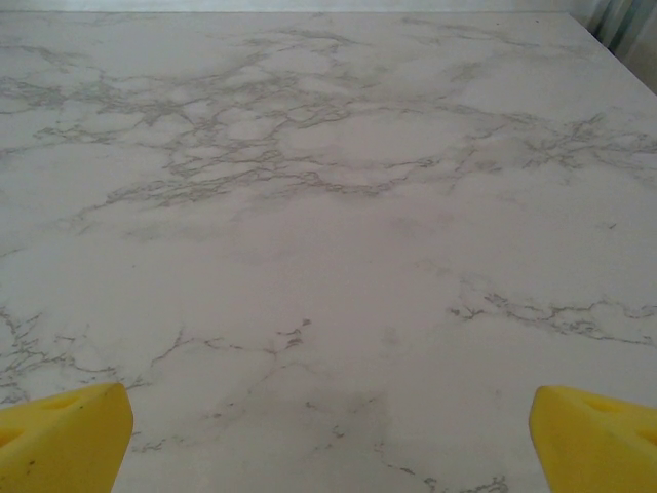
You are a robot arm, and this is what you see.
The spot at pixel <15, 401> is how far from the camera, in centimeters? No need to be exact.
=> approximately 15 cm
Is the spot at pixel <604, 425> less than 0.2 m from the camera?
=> yes
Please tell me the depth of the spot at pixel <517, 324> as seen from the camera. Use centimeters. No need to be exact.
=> approximately 18 cm
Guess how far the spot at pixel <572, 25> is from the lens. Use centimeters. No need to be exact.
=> approximately 39 cm
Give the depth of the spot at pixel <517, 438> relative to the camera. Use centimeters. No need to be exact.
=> approximately 15 cm
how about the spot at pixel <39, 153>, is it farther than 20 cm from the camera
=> yes
